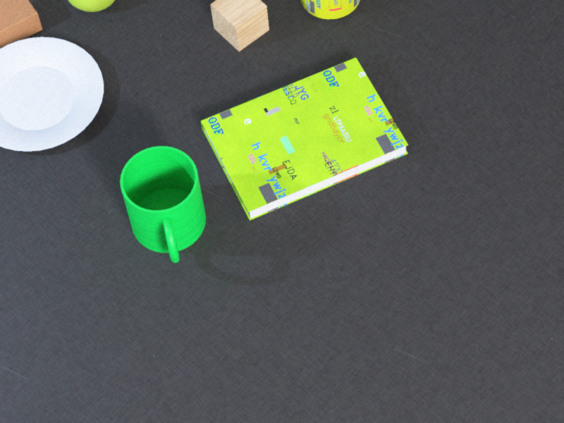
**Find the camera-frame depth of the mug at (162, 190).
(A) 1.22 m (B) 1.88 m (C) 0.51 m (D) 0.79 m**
(B)

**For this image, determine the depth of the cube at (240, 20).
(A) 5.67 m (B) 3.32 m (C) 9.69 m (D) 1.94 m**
(D)

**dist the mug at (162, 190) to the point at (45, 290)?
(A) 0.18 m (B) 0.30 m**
(A)

